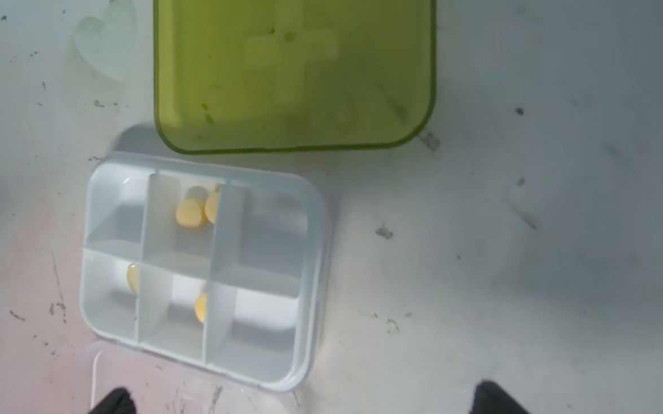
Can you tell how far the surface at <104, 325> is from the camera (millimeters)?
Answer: 152 mm.
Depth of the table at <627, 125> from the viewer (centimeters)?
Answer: 11.9 cm.
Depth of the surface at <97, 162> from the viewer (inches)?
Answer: 6.3 in.
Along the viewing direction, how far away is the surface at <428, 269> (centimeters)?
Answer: 13.3 cm.
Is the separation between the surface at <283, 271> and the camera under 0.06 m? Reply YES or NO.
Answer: NO.
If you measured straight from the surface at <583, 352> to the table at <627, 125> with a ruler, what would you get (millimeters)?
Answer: 64 mm.
